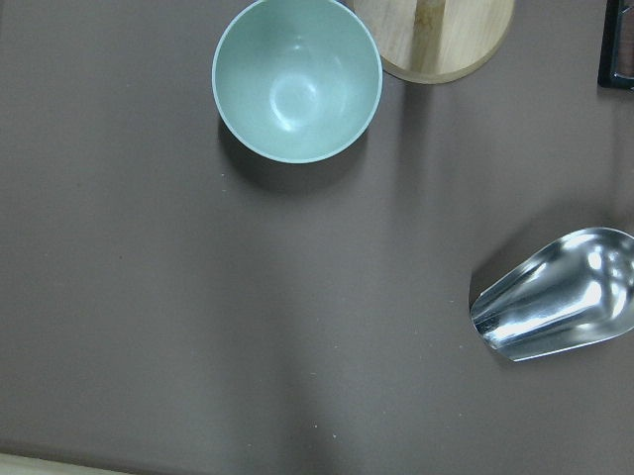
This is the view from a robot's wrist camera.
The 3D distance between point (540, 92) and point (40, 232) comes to 0.48 meters.
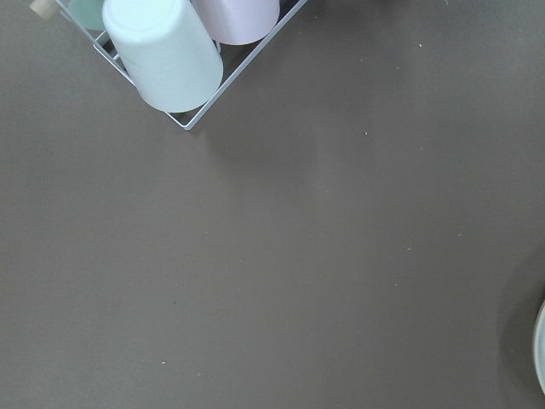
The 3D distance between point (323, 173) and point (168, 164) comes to 0.16 meters.
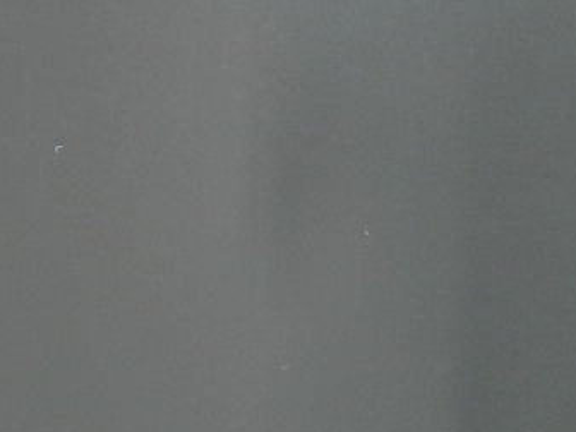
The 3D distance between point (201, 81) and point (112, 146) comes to 0.04 meters.
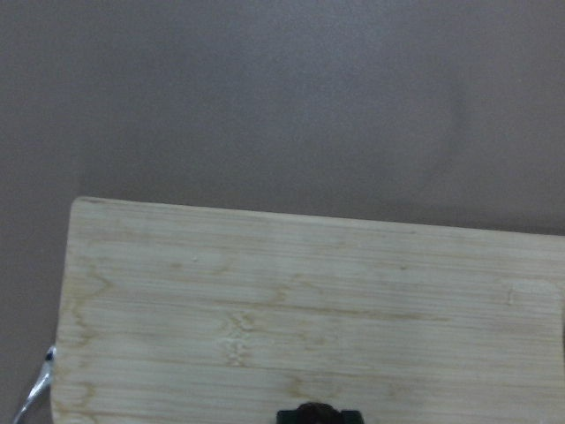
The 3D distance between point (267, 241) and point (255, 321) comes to 0.03 meters.
